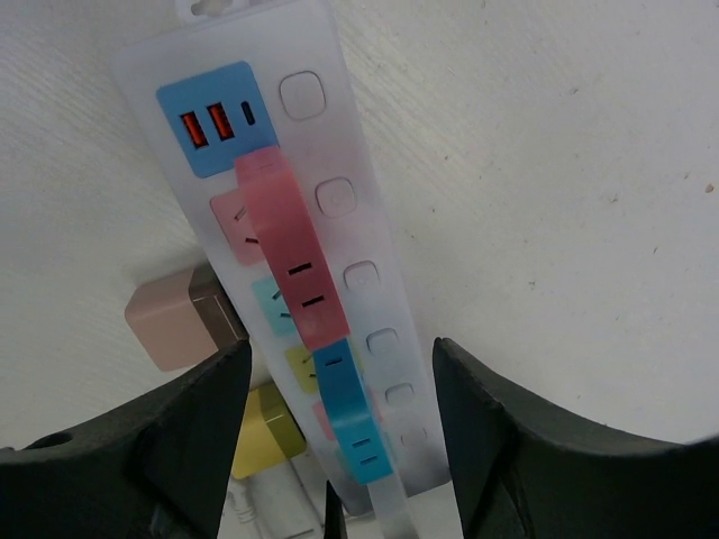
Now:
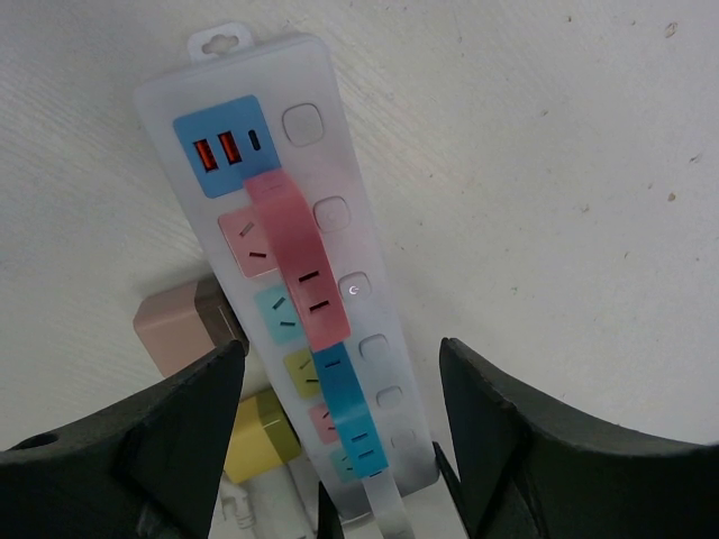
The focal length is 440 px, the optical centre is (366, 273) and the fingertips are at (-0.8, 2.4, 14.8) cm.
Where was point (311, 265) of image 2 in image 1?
[303, 257]
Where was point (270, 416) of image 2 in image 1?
[272, 410]
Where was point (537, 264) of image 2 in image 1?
[558, 257]
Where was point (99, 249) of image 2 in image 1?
[86, 230]
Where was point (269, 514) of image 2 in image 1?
[273, 509]
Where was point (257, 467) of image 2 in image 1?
[260, 463]
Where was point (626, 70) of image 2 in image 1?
[669, 43]
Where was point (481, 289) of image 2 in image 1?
[496, 282]
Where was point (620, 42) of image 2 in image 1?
[665, 11]
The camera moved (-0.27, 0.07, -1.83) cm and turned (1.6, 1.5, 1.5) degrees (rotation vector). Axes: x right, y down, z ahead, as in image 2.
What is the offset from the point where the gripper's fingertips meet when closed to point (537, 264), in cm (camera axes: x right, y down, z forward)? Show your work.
Same point in image 1: (558, 257)
Lens distortion: small
With the camera's turn undone = (558, 257) rotated by (-1.6, -1.5, -1.5) degrees = (544, 265)
Shift in x = 544 − 537 = 7 px, too small to triangulate
Depth by eye ≈ 29.1 cm
Right of the camera = (x − centre x) × depth / focal length = (537 − 366) × 29.1 / 440 = 11.3 cm
Down from the camera = (y − centre y) × depth / focal length = (264 − 273) × 29.1 / 440 = -0.6 cm
From the fingertips = (right, down, depth) − fingertips = (11.3, -0.6, 29.1) − (-0.8, 2.4, 14.8) = (12.1, -3.0, 14.3) cm
Between the fingers? no
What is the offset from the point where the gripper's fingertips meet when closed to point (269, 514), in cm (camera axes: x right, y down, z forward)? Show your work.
Same point in image 1: (273, 509)
Lens distortion: small
With the camera's turn undone = (273, 509) rotated by (-1.6, -1.5, -1.5) degrees = (266, 529)
Shift in y = 529 − 514 = 15 px
Pixels from centre = 529 − 273 = 256 px
Depth = (focal length × move down − pixels from centre × move ahead) / shift = (440 × 0.07 − 256 × (-1.83)) / 15 = (30.8 − (-468.48)) / 15 = 499.28 / 15 = 33.3 cm
Right of the camera ≈ -7.5 cm
Down from the camera ≈ 18.5 cm
From the fingertips = (right, down, depth) − fingertips = (-7.5, 18.5, 33.3) − (-0.8, 2.4, 14.8) = (-6.7, 16.1, 18.5) cm
Between the fingers? no
